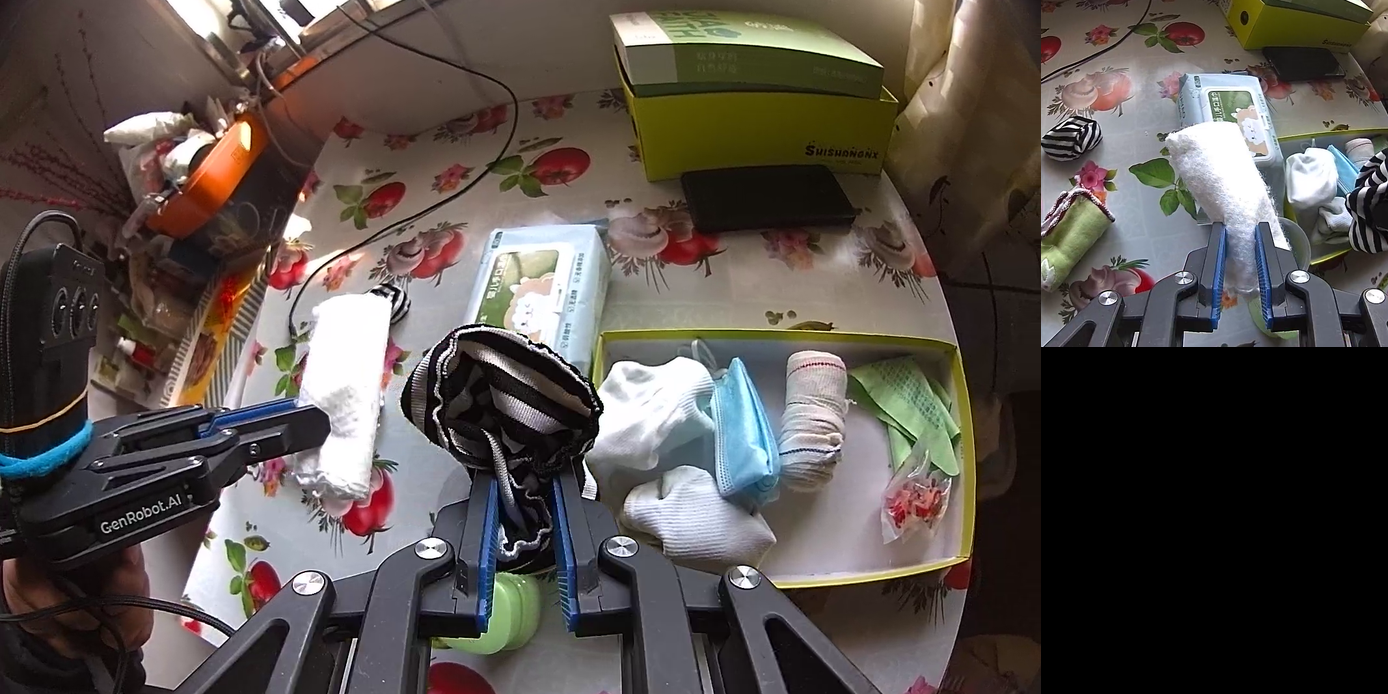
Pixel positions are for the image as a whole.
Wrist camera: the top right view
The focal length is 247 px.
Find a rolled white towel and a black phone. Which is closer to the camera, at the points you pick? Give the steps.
Rolled white towel: at (1223, 179), depth ≈ 12.3 cm
Black phone: at (1303, 66), depth ≈ 39.6 cm
Depths: 12.3 < 39.6
Answer: rolled white towel
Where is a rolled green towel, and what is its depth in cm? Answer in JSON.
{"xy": [1063, 243], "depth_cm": 18.3}
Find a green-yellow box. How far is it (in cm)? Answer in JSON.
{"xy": [1291, 10], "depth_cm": 32.0}
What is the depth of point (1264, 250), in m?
0.096
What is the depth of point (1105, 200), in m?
0.239
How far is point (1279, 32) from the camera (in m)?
0.366
